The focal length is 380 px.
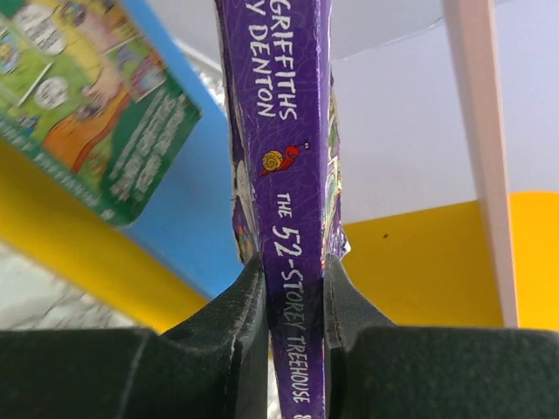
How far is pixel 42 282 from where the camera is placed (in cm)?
38.1

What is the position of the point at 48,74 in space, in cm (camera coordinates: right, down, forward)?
(-13.7, -8.1, 23.9)

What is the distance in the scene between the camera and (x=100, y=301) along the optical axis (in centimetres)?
42.7

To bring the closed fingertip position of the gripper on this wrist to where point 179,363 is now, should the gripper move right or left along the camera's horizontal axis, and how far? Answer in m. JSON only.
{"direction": "left", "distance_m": 0.019}

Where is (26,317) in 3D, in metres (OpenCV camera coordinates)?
(-0.229, 0.098, 0.363)

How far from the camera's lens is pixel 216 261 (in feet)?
1.263

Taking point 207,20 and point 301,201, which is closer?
point 301,201

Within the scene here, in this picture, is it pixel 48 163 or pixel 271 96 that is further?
pixel 48 163

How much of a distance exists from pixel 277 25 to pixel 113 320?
437mm

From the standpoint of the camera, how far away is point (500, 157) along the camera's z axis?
0.191m

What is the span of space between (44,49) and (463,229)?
1.488ft

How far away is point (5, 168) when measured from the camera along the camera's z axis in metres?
0.363

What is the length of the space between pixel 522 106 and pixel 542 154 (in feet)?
0.298

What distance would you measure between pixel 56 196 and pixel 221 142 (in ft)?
0.566

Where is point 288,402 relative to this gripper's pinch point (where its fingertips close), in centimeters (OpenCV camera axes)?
(-0.4, 5.8, 0.4)

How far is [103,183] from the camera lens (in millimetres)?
263

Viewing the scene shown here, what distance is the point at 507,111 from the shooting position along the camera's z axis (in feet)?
2.056

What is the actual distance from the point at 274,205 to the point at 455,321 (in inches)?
14.94

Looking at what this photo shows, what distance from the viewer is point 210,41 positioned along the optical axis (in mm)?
667

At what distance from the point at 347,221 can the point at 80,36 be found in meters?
0.587

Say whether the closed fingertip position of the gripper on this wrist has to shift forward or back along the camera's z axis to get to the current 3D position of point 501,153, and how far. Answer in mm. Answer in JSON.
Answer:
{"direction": "forward", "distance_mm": 40}

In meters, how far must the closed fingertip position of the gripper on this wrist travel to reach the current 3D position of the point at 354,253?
0.390

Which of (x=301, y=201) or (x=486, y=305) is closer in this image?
(x=301, y=201)

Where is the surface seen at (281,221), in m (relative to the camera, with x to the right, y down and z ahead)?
(0.001, 0.003, 0.103)

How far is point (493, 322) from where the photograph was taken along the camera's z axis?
0.377 meters

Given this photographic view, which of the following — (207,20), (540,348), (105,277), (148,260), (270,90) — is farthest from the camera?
(207,20)

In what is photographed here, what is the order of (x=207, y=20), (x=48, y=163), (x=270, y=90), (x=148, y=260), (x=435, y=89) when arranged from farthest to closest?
(x=435, y=89) > (x=207, y=20) > (x=148, y=260) > (x=48, y=163) > (x=270, y=90)
